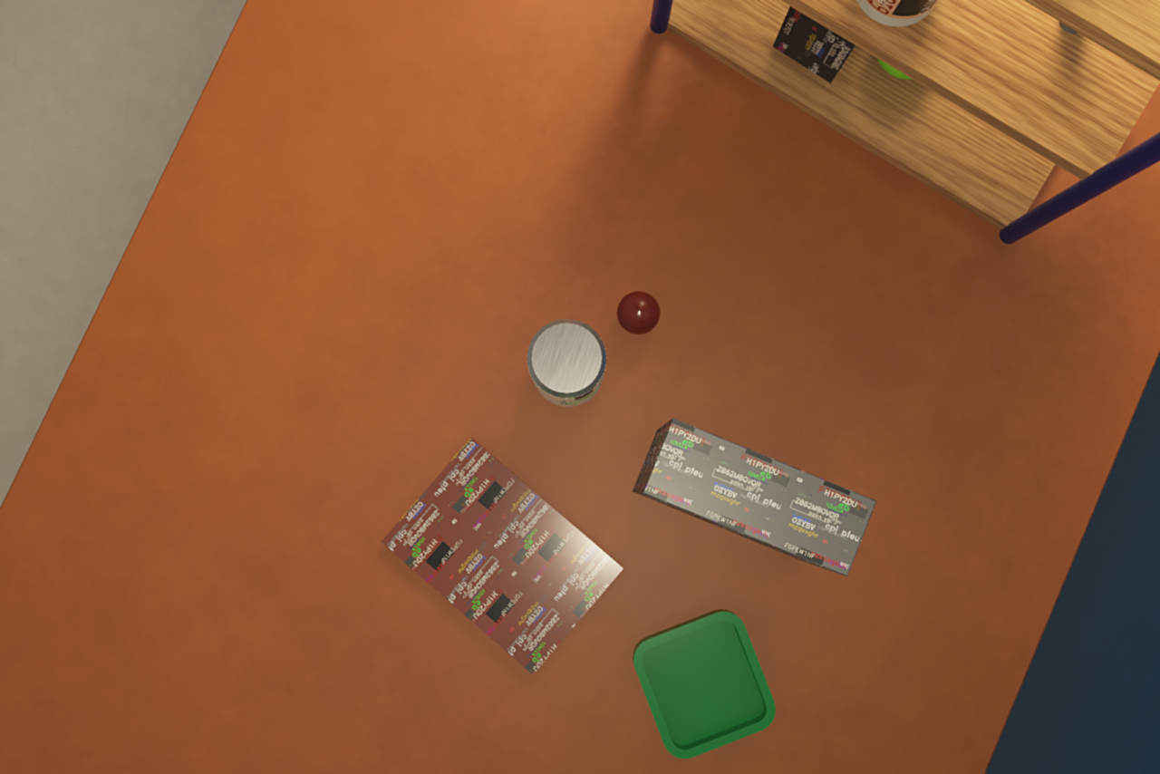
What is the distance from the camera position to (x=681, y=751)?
42.47 inches

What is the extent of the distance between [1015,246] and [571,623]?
541 mm

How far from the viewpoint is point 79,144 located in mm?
1843

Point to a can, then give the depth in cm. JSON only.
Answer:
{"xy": [566, 362], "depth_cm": 100.6}

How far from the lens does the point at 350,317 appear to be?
1.133m

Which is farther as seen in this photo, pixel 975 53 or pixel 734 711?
pixel 734 711

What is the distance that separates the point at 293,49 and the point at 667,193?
38.0 centimetres

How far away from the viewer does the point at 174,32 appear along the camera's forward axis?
1.857m

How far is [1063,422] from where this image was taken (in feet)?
3.687

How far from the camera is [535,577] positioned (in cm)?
110.3

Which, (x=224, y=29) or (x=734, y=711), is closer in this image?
(x=734, y=711)

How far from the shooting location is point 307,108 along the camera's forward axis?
3.768 feet

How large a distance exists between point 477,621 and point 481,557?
0.057 m

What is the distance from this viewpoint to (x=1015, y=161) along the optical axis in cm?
112.6

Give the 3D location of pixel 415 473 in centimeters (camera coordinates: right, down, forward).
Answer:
(-15.1, 8.0, 112.1)

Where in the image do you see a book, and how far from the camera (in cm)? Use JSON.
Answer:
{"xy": [502, 556], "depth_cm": 110.4}

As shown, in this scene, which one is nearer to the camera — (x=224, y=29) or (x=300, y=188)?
(x=300, y=188)

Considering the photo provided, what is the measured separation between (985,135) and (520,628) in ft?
2.046

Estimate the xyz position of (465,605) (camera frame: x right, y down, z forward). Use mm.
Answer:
(-104, 198, 1101)
